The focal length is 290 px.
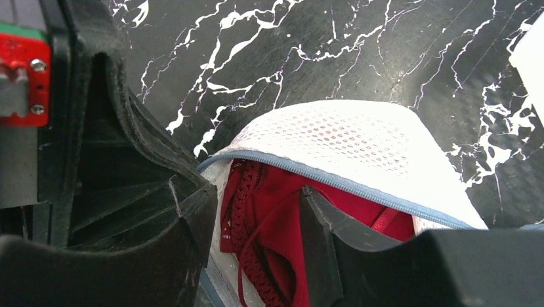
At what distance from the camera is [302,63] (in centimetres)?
25.7

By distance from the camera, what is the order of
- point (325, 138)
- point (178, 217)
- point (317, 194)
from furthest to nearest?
1. point (325, 138)
2. point (317, 194)
3. point (178, 217)

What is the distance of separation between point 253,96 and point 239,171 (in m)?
0.116

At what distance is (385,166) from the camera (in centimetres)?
13.9

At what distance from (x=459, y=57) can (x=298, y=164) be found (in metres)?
0.207

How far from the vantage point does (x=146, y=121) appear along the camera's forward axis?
0.118 metres

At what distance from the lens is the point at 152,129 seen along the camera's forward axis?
0.403ft

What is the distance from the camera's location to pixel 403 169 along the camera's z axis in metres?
0.140

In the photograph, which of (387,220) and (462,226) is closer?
(462,226)

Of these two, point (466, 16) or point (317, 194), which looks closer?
point (317, 194)

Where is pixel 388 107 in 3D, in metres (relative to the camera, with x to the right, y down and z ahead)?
(0.065, -0.026, 0.159)

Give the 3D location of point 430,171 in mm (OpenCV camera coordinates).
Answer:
(80, 9, 143)

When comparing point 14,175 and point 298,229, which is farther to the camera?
point 298,229

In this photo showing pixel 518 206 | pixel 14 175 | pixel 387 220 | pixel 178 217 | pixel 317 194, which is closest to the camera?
pixel 14 175

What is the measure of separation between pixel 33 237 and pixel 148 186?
0.147 feet

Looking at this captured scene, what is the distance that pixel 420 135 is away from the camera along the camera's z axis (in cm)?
15.5

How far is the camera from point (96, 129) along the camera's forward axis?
3.37 inches

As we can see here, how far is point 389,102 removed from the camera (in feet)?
0.812

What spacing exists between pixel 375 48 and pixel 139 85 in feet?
0.723

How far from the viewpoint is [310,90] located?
0.255 m

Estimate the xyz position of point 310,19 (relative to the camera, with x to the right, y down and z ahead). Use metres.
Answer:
(0.035, -0.122, 0.260)

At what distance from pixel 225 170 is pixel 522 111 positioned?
252 millimetres

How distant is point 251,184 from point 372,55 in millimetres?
172
